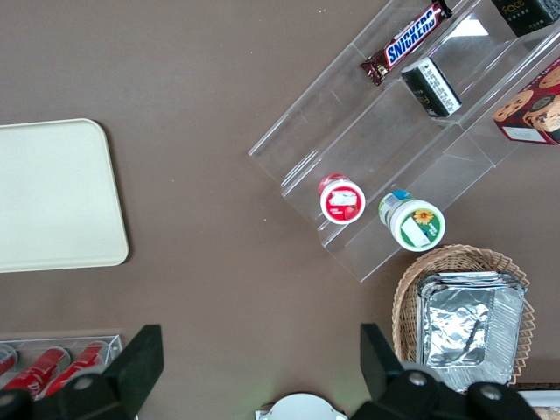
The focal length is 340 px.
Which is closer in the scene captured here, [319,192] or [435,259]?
[319,192]

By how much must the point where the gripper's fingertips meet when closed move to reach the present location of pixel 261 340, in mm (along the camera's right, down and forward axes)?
(-36, 205, 512)

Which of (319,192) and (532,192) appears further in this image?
(532,192)

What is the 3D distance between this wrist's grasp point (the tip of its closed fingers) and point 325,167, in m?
0.37

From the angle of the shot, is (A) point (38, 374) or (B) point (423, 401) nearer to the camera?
(B) point (423, 401)

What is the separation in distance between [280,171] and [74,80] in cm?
37.2

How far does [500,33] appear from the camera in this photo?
504mm

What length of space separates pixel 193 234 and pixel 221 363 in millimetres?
278

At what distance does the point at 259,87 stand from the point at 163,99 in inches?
6.35

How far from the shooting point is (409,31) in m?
0.48

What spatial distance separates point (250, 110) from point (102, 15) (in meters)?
0.27

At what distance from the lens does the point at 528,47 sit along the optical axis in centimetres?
47.2

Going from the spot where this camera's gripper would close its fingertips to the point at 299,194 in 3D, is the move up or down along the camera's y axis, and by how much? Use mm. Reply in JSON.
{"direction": "up", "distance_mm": 77}

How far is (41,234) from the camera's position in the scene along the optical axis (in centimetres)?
62.1

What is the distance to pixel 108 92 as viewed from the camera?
55.6cm

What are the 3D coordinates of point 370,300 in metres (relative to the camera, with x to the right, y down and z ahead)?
(0.164, 0.171, 0.638)

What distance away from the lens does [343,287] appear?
633 mm

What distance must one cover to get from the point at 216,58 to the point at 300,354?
1.864ft

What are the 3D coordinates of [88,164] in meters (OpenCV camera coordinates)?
(-0.342, -0.080, 0.586)

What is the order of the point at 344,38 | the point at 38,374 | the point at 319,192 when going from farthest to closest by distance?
the point at 38,374 → the point at 344,38 → the point at 319,192

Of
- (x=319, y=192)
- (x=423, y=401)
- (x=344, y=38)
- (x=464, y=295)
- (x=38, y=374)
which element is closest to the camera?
(x=423, y=401)

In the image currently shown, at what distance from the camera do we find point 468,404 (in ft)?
0.29

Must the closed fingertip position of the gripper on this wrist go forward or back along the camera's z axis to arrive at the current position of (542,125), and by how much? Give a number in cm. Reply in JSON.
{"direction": "forward", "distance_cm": 17.8}

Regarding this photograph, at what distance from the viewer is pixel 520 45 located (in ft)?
1.61

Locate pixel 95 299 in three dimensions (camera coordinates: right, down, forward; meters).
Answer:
(-0.368, 0.174, 0.653)

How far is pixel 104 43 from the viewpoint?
53.7 centimetres

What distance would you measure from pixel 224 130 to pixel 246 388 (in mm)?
522
